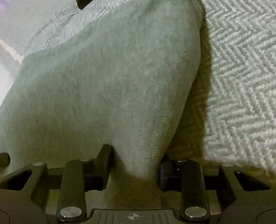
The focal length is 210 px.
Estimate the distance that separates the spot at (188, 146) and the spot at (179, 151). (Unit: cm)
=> 0.8 cm
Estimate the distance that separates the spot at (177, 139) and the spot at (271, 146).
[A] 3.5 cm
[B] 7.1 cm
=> B
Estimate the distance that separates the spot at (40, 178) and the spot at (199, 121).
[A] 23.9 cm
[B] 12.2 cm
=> B
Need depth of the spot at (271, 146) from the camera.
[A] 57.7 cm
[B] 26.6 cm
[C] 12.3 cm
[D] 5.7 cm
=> C
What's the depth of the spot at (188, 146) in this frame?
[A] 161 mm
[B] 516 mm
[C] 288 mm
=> A
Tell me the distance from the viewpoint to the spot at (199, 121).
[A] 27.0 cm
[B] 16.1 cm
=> B
